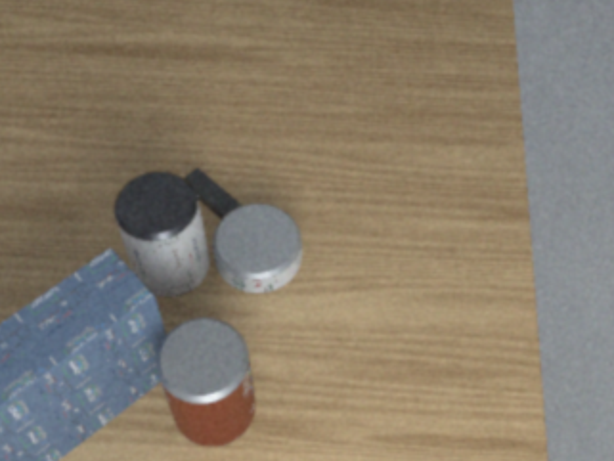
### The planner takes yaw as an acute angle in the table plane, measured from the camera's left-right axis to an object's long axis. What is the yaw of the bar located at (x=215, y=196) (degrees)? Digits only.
45

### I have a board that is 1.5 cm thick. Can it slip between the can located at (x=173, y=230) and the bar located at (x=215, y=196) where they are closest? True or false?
true

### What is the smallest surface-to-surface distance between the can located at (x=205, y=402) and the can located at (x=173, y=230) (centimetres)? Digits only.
8.2

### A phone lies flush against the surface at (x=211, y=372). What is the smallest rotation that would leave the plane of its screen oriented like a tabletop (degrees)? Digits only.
0

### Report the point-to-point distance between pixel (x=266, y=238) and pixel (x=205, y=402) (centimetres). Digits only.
21.0

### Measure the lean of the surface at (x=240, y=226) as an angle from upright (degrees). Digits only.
90

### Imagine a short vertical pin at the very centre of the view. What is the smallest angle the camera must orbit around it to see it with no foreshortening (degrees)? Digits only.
58

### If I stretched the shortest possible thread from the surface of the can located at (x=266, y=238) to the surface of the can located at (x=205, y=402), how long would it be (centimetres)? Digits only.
8.1

